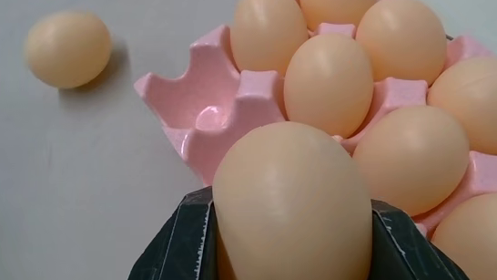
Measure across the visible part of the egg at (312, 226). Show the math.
Physical size ~ 3.2 cm
Opposite edges: (220, 236), (371, 221)
Size in pixels = sqrt((371 - 220)**2 + (236 - 221)**2) = 152 px
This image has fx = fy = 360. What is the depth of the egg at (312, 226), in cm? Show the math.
Depth = focal length * physical size / size in pixels = 360 * 3.2 / 152 = 7.6 cm
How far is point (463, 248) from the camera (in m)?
0.12
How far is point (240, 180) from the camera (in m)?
0.08
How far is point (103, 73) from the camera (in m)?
0.23
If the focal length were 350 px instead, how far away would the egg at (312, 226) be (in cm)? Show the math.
Depth = focal length * physical size / size in pixels = 350 * 3.2 / 152 = 7.4 cm
